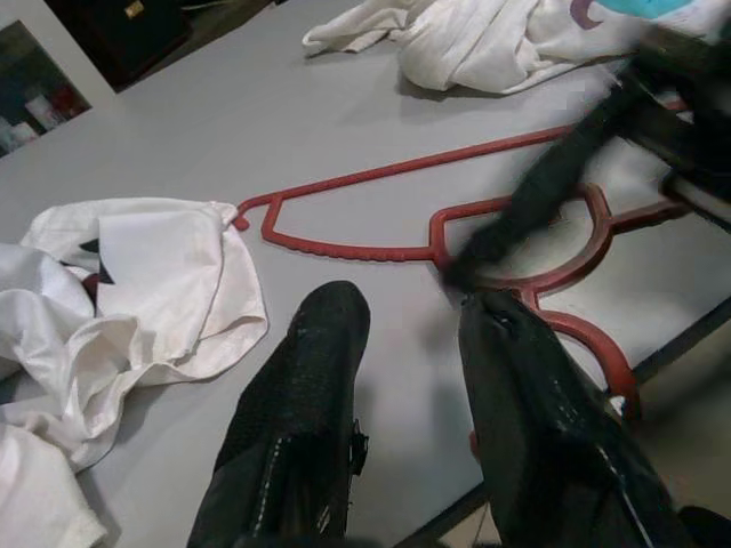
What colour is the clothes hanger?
Dull red
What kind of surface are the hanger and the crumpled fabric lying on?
They are lying on a flat, plain light-grey tabletop.
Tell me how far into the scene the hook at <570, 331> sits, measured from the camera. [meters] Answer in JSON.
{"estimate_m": 0.174}
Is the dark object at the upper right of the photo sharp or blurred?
Blurred
